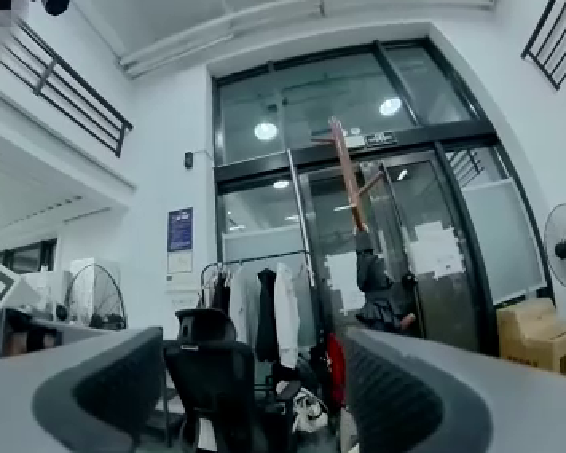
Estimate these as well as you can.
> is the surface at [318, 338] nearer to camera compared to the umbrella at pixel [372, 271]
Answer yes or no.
no
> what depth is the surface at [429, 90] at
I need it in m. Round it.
around 2.72 m
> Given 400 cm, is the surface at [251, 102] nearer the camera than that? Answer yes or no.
yes
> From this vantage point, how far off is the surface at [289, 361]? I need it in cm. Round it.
around 159 cm
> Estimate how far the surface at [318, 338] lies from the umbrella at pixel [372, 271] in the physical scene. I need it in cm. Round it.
around 154 cm
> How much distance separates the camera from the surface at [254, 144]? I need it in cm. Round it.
around 285 cm
